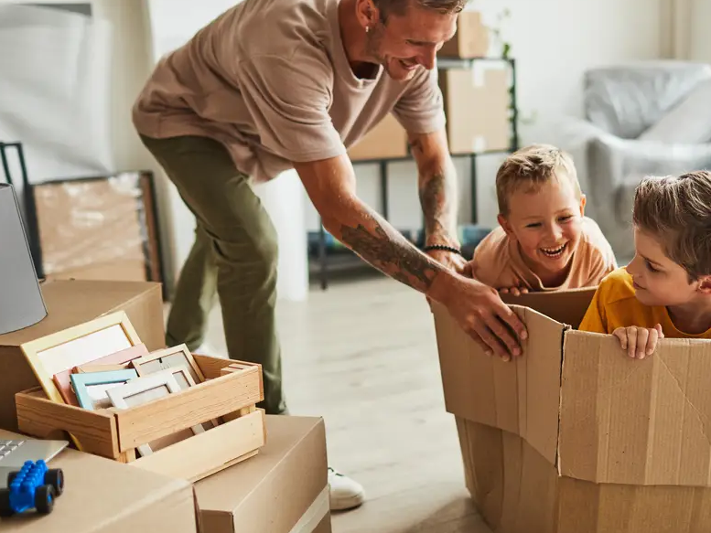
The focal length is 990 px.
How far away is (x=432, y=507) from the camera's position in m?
2.06

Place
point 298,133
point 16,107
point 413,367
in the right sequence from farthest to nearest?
point 16,107
point 413,367
point 298,133

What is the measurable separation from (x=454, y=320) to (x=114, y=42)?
2840 mm

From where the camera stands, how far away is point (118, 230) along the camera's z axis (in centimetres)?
408

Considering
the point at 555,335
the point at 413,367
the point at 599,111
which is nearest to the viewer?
the point at 555,335

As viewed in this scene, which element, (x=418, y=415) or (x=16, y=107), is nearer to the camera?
(x=418, y=415)

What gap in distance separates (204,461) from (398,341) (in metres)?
1.87

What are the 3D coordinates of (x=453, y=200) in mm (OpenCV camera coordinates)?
(230, -155, 2311)

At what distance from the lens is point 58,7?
400 centimetres

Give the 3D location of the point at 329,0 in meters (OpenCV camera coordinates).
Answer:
(-0.05, -0.53, 1.97)

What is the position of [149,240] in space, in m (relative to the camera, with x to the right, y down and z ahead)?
(-0.85, -0.11, 4.16)

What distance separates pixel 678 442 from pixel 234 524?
656mm

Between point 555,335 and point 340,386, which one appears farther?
point 340,386

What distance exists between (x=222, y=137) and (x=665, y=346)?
1.18 meters

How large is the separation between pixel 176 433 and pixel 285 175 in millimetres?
2462

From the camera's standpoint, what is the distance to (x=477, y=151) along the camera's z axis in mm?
4284

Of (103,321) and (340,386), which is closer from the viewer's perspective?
(103,321)

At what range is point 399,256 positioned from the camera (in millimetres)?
1815

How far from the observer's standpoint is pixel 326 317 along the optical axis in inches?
146

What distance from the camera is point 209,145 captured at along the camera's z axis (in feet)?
7.29

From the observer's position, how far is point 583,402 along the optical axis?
4.76 feet

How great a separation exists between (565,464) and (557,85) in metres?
3.78

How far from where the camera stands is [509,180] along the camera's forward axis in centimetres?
194
